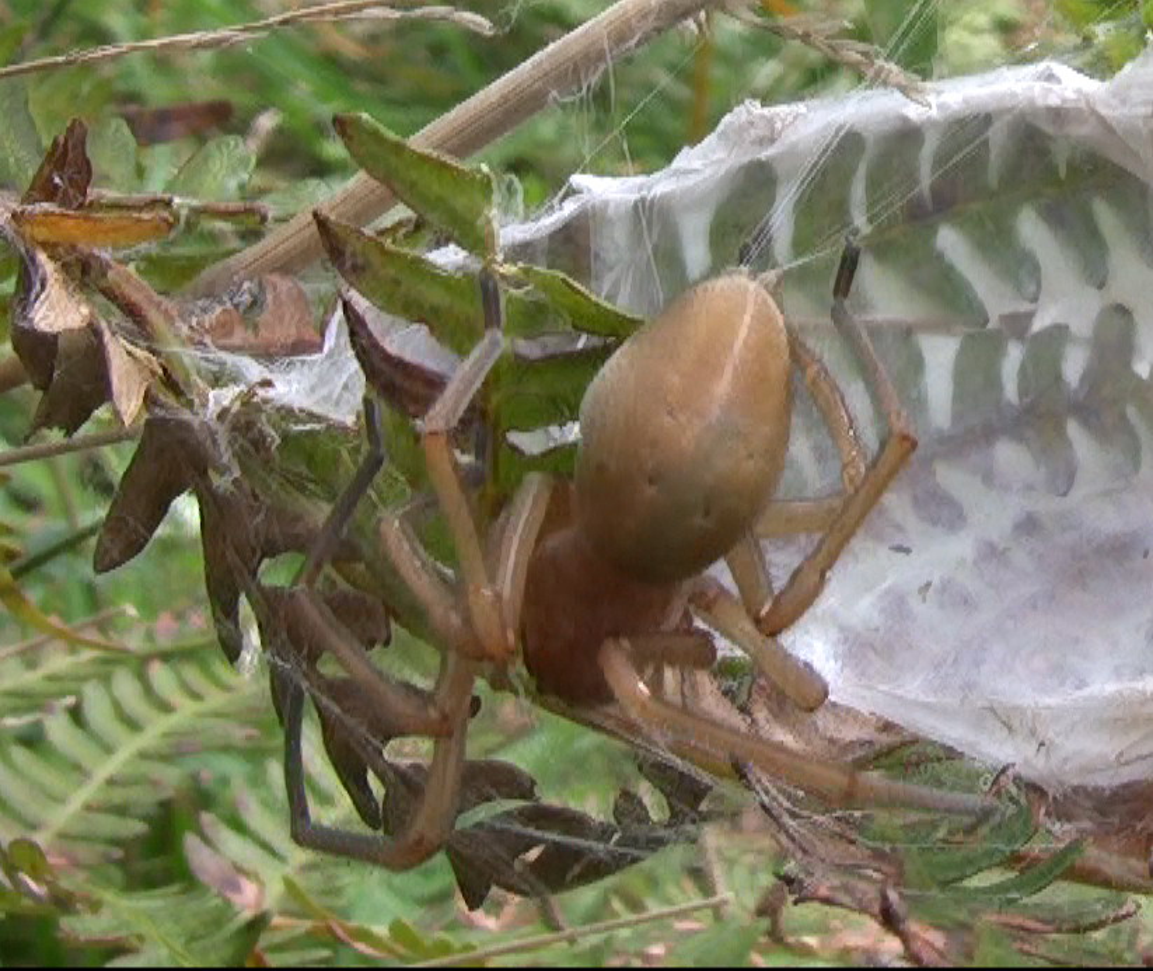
**Question:** To pick up the spider, how wide is it across?
A. 2.6 centimeters B. 5.7 centimeters
**Answer:** A

